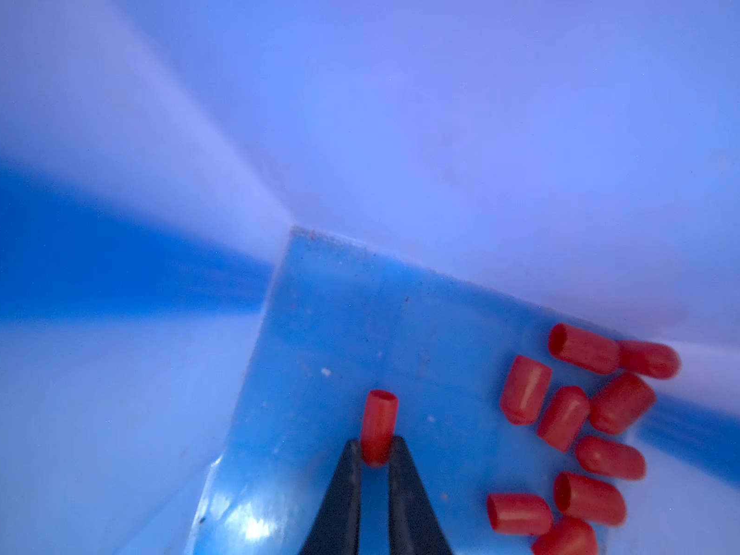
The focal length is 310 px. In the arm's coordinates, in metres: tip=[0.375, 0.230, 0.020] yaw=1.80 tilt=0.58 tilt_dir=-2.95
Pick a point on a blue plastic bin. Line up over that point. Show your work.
Blue plastic bin: pixel (357, 313)
Going straight down, the gripper lands at: (380, 453)
Error right in the image ≈ -0.008 m
Error up in the image ≈ 0.040 m
Image right, in the arm's axes = (cos(yaw), sin(yaw)) = (cos(1.80), sin(1.80)) = (-0.227, 0.974)
Image up, in the arm's axes = (-sin(yaw), cos(yaw)) = (-0.974, -0.227)
Move = error right × image right + error up × image up = -0.008 × (-0.227, 0.974) + 0.040 × (-0.974, -0.227) = (-0.037, -0.017) m
Target = tip + move = (0.375, 0.230) + (-0.037, -0.017) = (0.338, 0.213) m
Distance to move = √((-0.037)² + (-0.017)²) = 0.041 m
Already lined up (within 0.02 m)? 0.041 ≥ 0.02, so no
